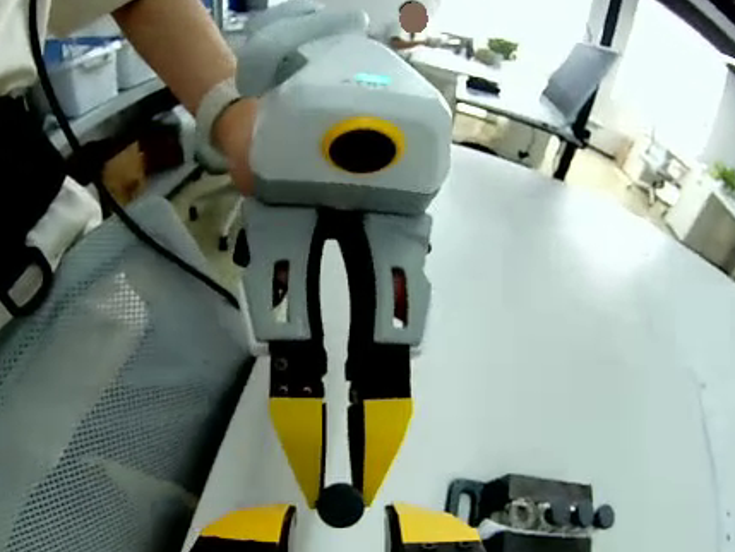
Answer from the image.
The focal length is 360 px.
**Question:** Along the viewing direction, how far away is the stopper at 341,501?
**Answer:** Roughly 4.3 in from the viewpoint.

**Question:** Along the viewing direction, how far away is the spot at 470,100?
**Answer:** Roughly 28.6 in from the viewpoint.

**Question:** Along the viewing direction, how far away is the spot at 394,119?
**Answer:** Roughly 4.1 in from the viewpoint.

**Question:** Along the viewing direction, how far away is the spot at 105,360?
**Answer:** Roughly 7.6 in from the viewpoint.

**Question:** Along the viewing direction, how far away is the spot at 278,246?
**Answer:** Roughly 5.7 in from the viewpoint.

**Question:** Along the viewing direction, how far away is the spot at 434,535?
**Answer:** Roughly 2.9 in from the viewpoint.

